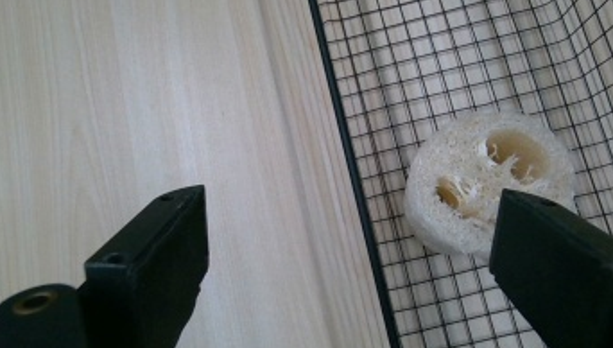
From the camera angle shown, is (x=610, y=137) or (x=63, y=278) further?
(x=63, y=278)

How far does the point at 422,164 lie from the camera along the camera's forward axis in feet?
0.515

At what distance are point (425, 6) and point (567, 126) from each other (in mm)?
112

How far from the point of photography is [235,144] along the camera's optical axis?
0.249 m

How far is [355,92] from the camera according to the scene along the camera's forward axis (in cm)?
24.4

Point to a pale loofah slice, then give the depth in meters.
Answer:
(479, 174), 0.151 meters

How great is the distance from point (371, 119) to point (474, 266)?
0.343 ft

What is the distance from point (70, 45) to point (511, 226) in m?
0.301

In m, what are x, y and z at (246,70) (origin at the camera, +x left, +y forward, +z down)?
(0.039, 0.256, -0.067)

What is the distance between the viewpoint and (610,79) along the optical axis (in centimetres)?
22.5

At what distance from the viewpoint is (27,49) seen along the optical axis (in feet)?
0.914

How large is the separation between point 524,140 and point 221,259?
0.574 feet

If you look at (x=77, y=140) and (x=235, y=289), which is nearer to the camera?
(x=235, y=289)

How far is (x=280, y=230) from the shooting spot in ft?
0.776

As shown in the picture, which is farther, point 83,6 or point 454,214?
point 83,6

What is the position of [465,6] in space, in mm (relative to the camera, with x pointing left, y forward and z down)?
(-100, 244, -106)

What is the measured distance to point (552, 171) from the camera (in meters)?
0.143

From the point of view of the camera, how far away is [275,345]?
0.743 feet
